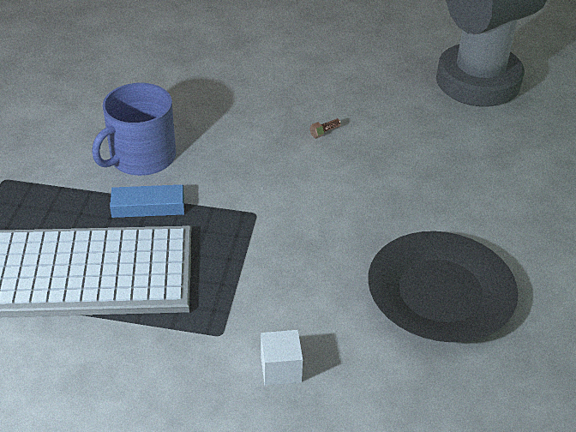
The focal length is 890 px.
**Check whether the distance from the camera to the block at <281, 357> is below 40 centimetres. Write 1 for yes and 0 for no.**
0

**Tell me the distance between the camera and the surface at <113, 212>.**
Roughly 110.8 centimetres.

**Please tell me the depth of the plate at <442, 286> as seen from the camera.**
Roughly 104.0 centimetres.

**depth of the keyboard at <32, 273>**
Roughly 102.2 centimetres.

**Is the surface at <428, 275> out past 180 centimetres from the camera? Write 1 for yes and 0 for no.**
0

